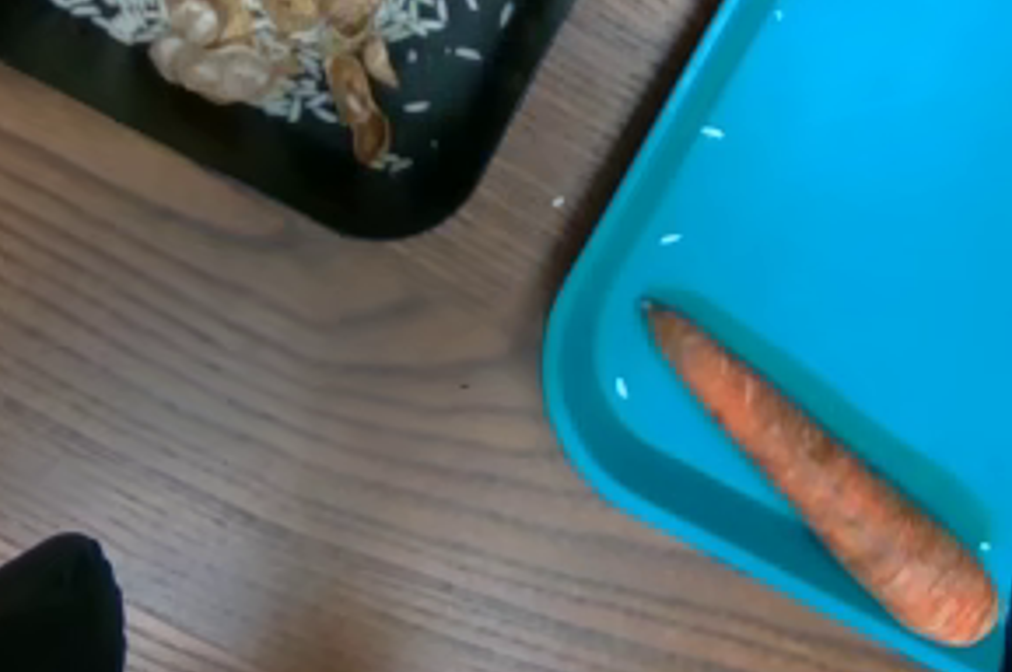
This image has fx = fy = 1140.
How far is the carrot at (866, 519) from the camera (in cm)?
30.1
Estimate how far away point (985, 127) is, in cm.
30.1
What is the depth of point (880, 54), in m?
0.296
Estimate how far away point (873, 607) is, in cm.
31.1
